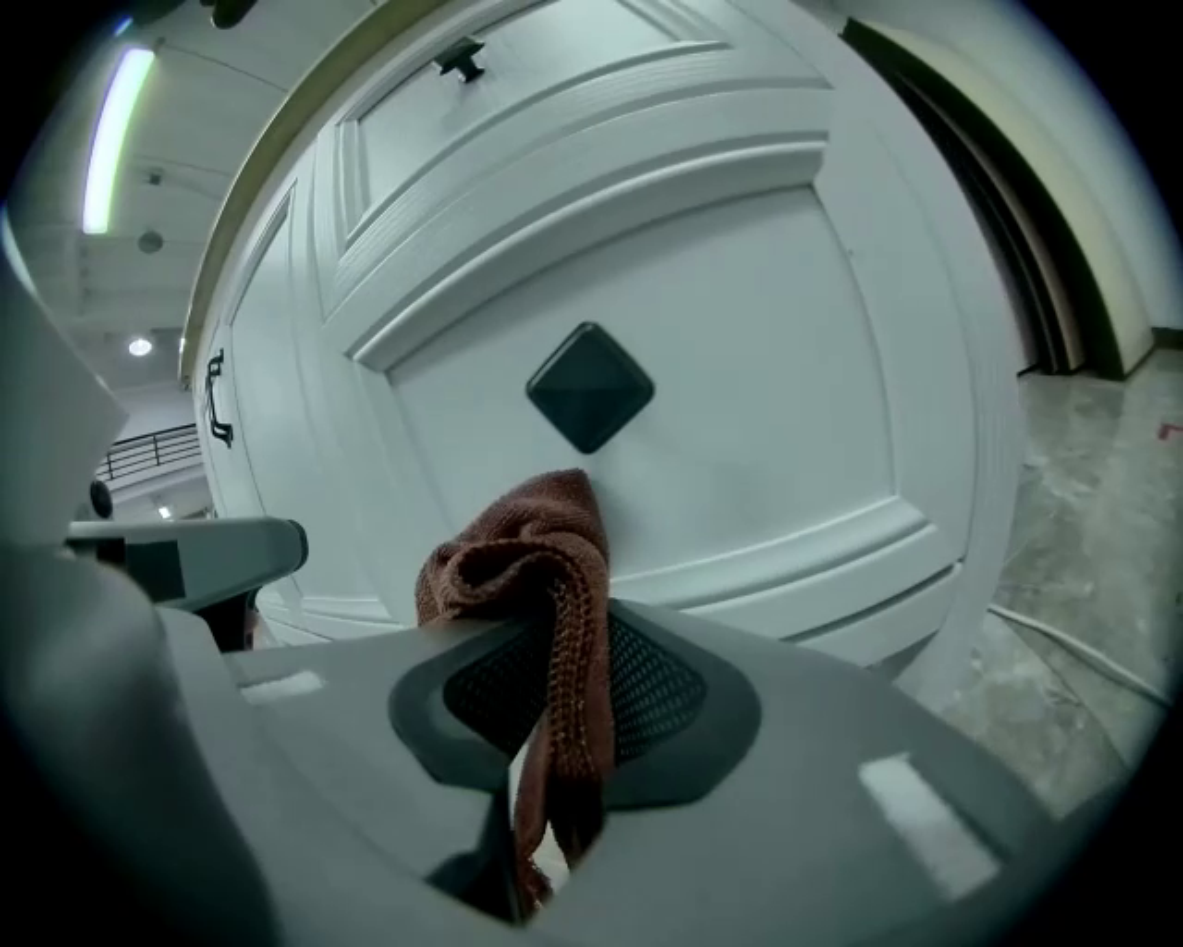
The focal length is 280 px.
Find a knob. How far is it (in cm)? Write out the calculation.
Location: (588, 389)
Edges: (552, 351), (625, 424)
Apparent span = √((625 − 552)² + (424 − 351)²) = 103 px
True span ≈ 3.1 cm
Depth = focal length × true span ÷ apparent span = 280 × 3.1 ÷ 103 = 8.4 cm
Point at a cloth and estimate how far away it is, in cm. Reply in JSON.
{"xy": [542, 594], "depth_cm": 9.5}
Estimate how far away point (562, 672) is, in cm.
8.7
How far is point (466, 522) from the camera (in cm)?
12.2
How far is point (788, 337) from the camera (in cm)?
7.7
